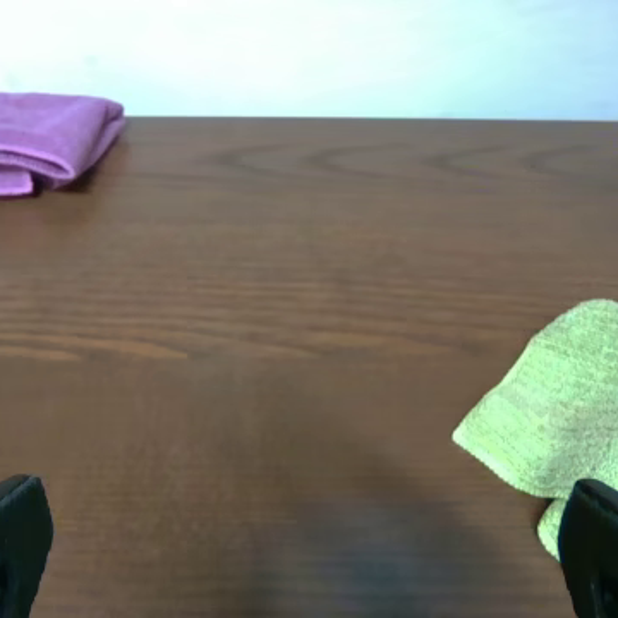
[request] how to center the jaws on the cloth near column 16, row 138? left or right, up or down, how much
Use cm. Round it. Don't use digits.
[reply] left: twenty-two centimetres, then up: zero centimetres
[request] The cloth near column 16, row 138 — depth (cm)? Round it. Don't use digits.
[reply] forty-four centimetres
